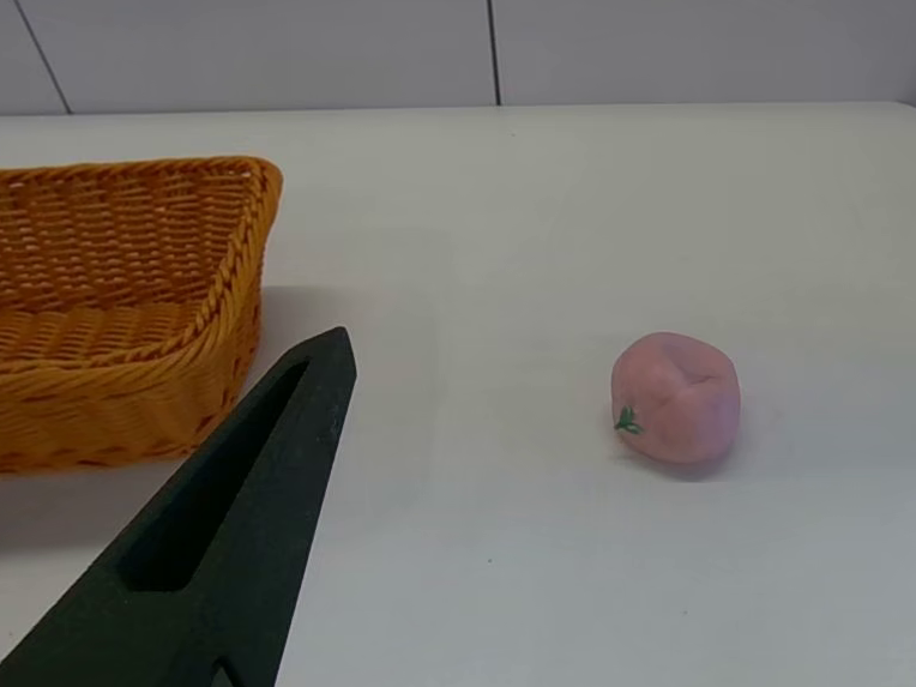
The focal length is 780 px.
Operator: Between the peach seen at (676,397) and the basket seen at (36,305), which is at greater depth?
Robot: basket
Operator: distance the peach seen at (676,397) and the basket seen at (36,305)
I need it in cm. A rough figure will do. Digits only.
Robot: 40
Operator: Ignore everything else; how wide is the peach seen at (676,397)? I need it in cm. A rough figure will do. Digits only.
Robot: 6
